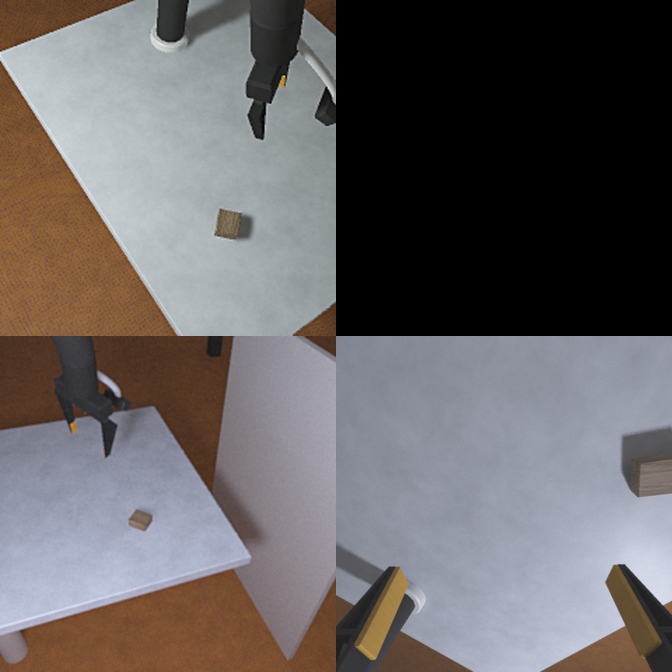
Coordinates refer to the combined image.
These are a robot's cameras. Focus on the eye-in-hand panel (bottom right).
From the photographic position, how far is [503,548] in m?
0.32

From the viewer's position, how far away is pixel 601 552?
291 millimetres

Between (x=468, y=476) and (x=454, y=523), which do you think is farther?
(x=454, y=523)

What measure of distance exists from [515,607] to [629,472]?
307mm

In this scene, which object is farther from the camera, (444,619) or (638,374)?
(444,619)

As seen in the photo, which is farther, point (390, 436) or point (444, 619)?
point (444, 619)

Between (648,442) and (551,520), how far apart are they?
0.15 m

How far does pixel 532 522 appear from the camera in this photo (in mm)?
291

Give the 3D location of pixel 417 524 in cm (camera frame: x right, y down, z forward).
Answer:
(-14.8, 3.6, 33.6)

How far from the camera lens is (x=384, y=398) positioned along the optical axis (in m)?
0.25

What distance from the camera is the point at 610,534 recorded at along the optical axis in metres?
0.28

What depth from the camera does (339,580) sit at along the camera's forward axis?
45.6 cm

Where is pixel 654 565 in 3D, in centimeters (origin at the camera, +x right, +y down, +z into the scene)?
(21.9, 8.8, 28.3)

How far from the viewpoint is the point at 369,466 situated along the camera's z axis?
0.997ft

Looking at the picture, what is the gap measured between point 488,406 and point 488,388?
0.02m

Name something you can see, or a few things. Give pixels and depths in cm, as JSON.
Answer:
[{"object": "block", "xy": [651, 475], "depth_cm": 21.1}]

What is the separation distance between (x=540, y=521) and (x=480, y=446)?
13.7cm

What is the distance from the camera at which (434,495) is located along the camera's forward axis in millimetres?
304
